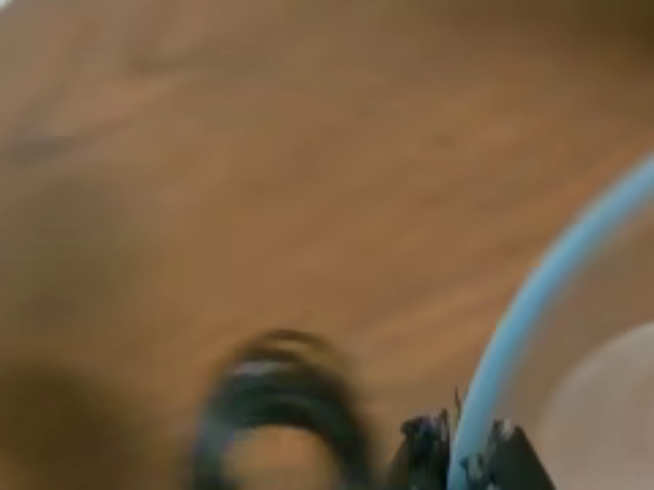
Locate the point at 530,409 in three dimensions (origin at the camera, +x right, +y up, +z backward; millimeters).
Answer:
(91, -73, -390)

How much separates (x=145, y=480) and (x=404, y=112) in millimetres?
228

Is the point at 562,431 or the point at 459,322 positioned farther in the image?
the point at 459,322

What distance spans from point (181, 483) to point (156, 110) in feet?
0.663

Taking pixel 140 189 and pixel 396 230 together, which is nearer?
pixel 396 230

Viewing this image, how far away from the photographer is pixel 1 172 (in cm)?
55.6

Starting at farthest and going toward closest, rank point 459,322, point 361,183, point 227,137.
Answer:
point 227,137
point 361,183
point 459,322

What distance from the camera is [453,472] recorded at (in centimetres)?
8.5

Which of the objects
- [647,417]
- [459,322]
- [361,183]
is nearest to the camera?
[647,417]

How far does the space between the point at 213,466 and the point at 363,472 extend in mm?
81

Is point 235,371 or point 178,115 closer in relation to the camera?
point 235,371

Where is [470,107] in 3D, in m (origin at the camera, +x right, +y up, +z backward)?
(0.071, 0.068, -0.426)

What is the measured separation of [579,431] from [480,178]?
4.91 inches

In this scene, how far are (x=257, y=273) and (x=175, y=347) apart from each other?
0.059 metres

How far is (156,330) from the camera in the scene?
48.6 cm

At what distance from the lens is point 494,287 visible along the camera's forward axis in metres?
0.406

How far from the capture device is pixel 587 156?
0.395 m

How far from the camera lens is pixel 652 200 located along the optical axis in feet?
1.243

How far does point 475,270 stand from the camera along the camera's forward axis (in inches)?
16.19

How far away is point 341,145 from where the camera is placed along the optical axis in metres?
0.455

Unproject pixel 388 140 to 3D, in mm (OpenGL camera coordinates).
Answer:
(32, 53, -443)

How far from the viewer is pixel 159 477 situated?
18.50 inches

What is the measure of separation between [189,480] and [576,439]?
0.196 metres
